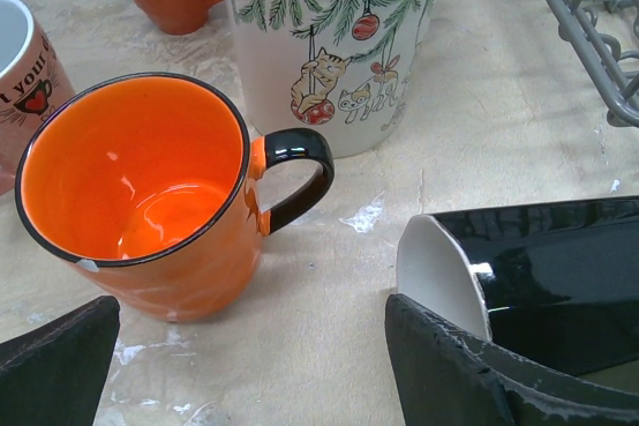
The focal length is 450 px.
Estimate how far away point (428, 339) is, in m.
0.11
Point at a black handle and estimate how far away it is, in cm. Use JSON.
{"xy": [291, 144], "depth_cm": 18.0}
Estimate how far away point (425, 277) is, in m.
0.18
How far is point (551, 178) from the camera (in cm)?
24.7
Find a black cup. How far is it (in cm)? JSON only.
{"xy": [538, 278], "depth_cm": 13.9}
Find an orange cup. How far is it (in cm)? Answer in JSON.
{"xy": [137, 179], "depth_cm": 23.3}
